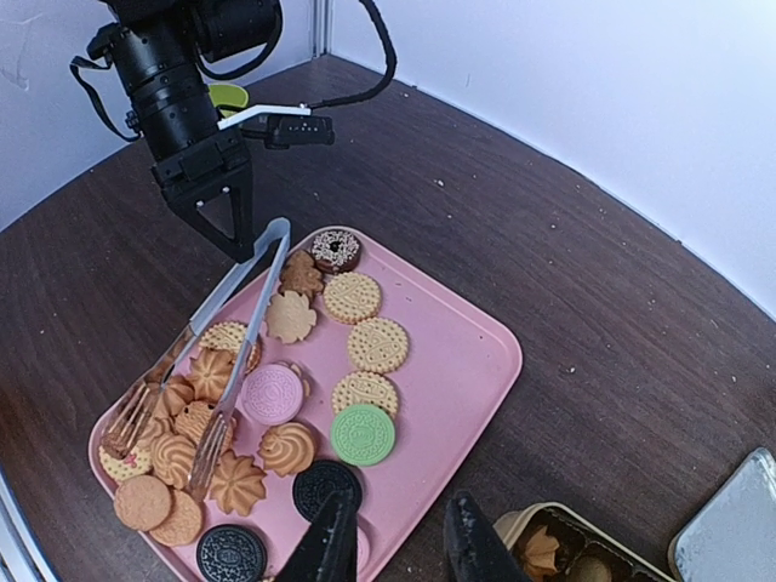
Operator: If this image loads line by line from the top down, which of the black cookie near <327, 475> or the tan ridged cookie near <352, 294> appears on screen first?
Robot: the tan ridged cookie
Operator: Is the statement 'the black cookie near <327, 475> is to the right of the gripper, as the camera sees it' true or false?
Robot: false
